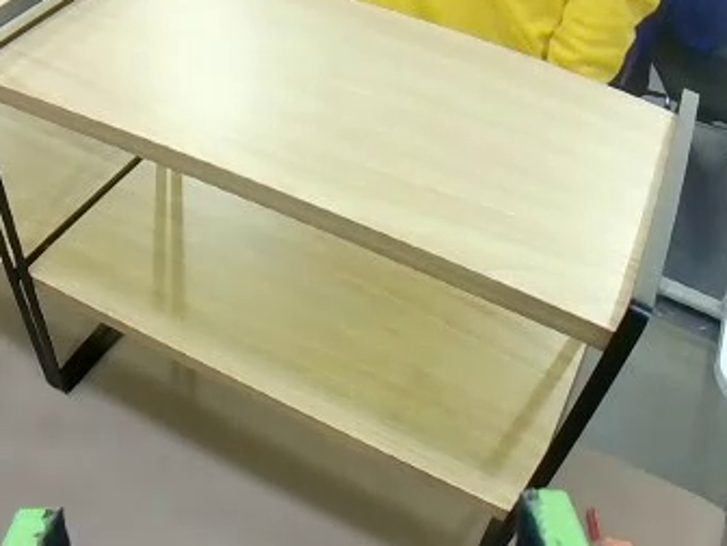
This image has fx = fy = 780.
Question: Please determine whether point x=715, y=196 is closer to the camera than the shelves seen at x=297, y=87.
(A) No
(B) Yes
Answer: A

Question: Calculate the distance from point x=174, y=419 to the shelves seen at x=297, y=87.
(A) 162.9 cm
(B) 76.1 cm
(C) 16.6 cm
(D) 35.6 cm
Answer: D

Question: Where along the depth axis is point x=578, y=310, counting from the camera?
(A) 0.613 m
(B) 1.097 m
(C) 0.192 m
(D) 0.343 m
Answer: D

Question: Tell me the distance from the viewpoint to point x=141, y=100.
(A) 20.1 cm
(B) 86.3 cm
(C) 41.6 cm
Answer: C

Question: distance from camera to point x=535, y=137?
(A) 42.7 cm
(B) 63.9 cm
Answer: A

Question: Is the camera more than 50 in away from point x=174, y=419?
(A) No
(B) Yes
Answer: A

